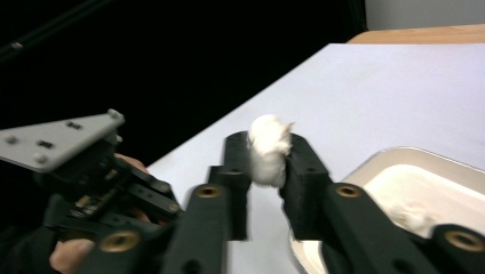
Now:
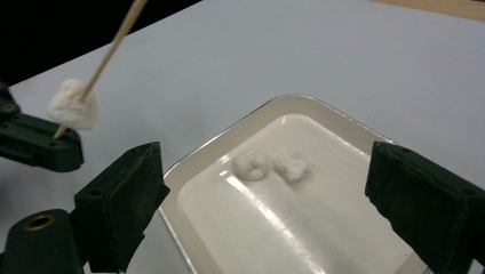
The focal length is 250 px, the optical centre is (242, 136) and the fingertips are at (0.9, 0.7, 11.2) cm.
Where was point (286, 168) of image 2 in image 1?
[406, 216]
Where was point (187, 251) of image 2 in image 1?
out of view
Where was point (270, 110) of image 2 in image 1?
[376, 163]
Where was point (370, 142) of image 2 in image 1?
out of view
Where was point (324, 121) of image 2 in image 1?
[435, 169]
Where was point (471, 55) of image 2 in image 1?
out of view
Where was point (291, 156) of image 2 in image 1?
[408, 204]
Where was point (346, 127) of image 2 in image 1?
[462, 173]
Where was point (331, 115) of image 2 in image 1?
[442, 163]
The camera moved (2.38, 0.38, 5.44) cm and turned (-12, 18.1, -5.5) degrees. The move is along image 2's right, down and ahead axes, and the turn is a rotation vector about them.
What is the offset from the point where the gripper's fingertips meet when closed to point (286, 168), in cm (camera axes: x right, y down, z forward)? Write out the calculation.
Match in image 1: (406, 216)
Lens distortion: small, but the point shifts too little to triangulate reliably
Estimated depth ≈ 17.4 cm
Right of the camera = (x - centre x) × depth / focal length = (286 - 242) × 17.4 / 250 = 3.1 cm
Down from the camera = (y - centre y) × depth / focal length = (168 - 136) × 17.4 / 250 = 2.2 cm
Offset = (right, down, depth) - fingertips = (3.1, 2.2, 17.4) - (0.9, 0.7, 11.2) = (2.2, 1.5, 6.2) cm
Between the fingers? no
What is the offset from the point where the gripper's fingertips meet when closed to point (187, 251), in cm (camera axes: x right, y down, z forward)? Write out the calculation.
Match in image 1: out of view, so can't triangulate
Estimated depth ≈ 15.1 cm
Right of the camera = (x - centre x) × depth / focal length = (187 - 242) × 15.1 / 250 = -3.3 cm
Down from the camera = (y - centre y) × depth / focal length = (251 - 136) × 15.1 / 250 = 6.9 cm
Offset = (right, down, depth) - fingertips = (-3.3, 6.9, 15.1) - (0.9, 0.7, 11.2) = (-4.2, 6.2, 3.9) cm
Between the fingers? no
